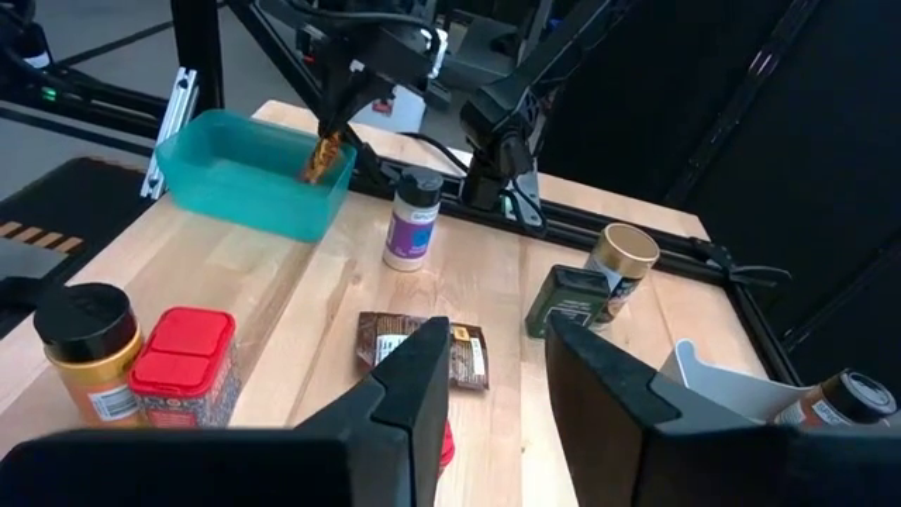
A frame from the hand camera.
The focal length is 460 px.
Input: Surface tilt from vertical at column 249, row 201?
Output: roughly 3°
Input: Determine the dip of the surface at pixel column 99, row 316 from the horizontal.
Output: roughly 1°
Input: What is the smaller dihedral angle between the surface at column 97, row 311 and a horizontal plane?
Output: roughly 1°
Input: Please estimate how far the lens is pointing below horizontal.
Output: roughly 40°
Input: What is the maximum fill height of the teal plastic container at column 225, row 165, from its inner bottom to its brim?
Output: roughly 5.7 cm
